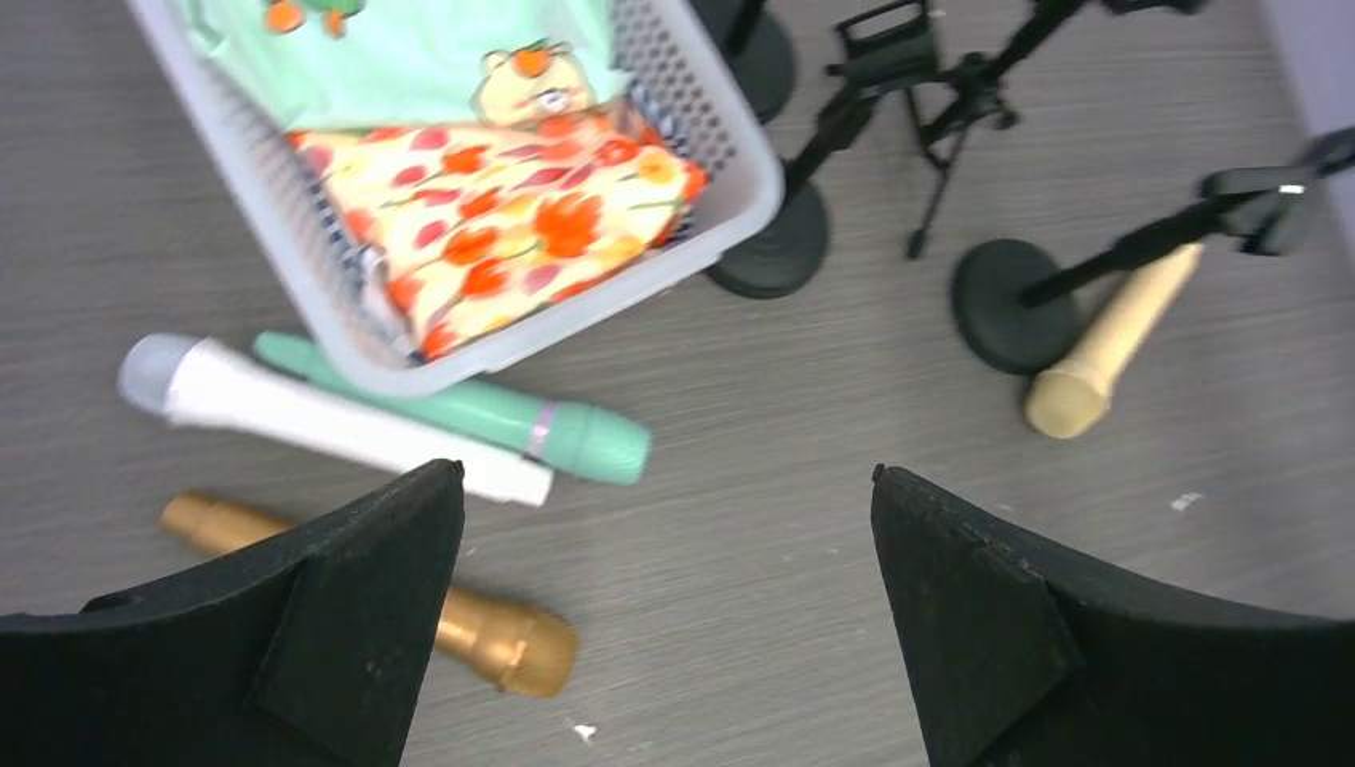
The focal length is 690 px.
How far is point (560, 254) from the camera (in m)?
0.403
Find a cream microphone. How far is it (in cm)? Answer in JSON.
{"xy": [1069, 395], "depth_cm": 49.9}
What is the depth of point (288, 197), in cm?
35.7
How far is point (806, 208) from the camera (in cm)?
50.5
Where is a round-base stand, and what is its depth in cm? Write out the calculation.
Position in the image: (1018, 336)
Edges: (983, 245), (1042, 369)
Size in pixels = √((1042 - 983)² + (369 - 245)²) = 137 px
Physical size ≈ 10.6 cm
Distance = focal length × physical size / size in pixels = 690 × 10.6 / 137 = 53.4 cm
